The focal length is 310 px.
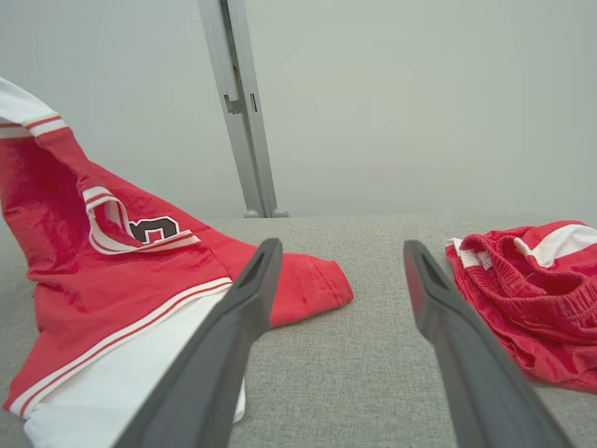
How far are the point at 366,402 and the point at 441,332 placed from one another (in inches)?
5.82

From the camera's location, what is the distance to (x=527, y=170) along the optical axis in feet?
2.051

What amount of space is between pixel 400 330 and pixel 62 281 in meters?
0.295

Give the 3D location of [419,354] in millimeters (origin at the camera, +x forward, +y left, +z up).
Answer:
(214, -88, -95)

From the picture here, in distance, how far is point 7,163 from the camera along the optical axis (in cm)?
30.2

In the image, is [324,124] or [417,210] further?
[417,210]

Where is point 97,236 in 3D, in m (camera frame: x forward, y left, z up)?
(0.320, 0.197, -0.012)

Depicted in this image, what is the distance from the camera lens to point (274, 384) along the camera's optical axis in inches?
8.29

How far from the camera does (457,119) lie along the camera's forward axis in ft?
1.964

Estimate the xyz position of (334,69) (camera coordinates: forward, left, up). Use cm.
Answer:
(59.0, -7.1, 30.3)

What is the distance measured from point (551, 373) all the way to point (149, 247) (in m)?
0.352

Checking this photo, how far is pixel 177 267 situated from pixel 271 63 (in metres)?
0.466

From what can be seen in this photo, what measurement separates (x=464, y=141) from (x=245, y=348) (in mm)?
686

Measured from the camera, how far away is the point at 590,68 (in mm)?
515

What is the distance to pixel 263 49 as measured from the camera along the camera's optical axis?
59.4 cm

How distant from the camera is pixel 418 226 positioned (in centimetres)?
37.5

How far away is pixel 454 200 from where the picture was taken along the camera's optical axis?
68.4 cm

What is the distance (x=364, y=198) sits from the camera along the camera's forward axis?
2.341ft

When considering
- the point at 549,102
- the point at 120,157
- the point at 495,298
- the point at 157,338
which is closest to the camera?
the point at 495,298

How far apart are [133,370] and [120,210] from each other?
0.541ft

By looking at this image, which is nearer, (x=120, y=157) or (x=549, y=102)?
(x=549, y=102)

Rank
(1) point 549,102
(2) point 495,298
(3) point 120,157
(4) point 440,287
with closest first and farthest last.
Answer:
1. (4) point 440,287
2. (2) point 495,298
3. (1) point 549,102
4. (3) point 120,157

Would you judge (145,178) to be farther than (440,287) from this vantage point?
Yes
